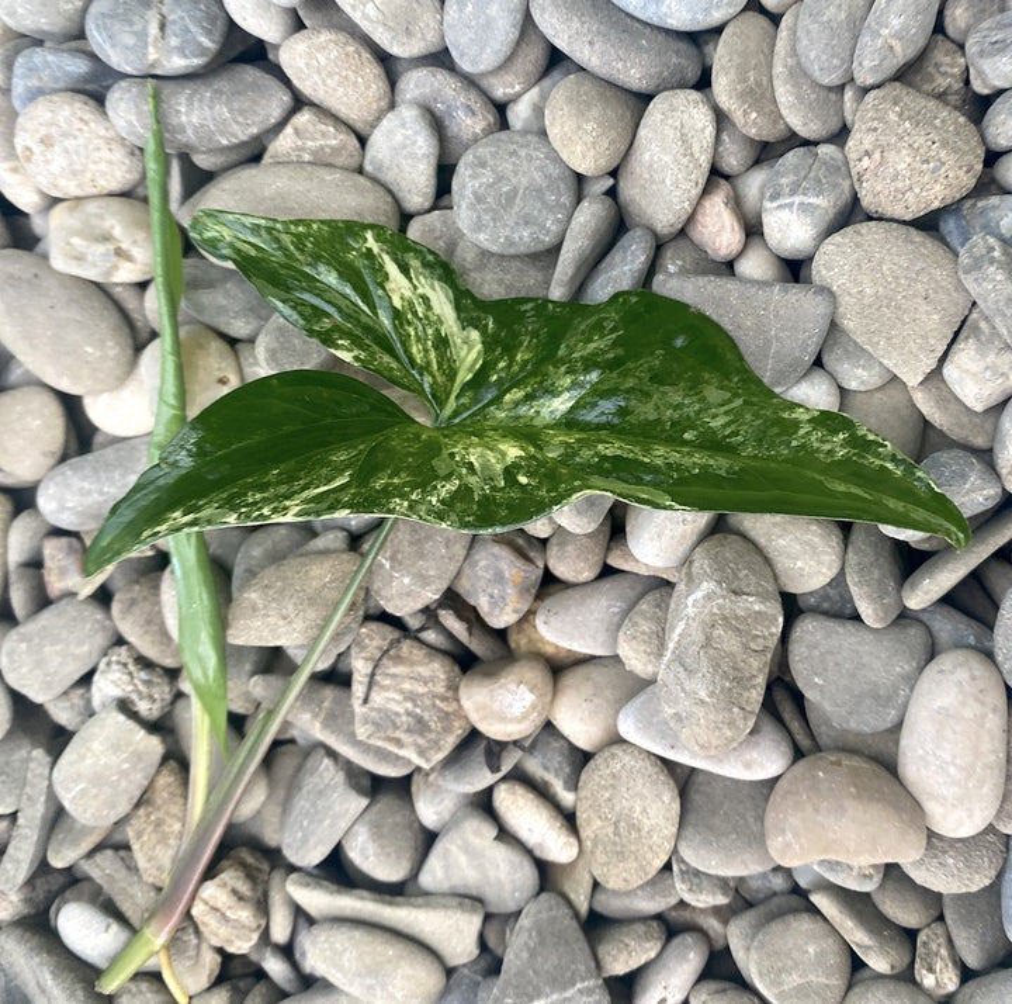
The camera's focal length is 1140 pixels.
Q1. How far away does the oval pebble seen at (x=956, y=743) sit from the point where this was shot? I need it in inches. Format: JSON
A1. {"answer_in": 8.4}

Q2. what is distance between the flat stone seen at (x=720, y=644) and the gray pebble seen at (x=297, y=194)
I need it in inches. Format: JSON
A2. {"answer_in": 5.1}

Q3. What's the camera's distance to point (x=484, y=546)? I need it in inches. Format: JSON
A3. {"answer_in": 9.5}

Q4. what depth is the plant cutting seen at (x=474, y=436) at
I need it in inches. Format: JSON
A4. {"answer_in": 7.4}

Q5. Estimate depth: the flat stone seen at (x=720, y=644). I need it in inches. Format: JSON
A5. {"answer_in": 8.6}

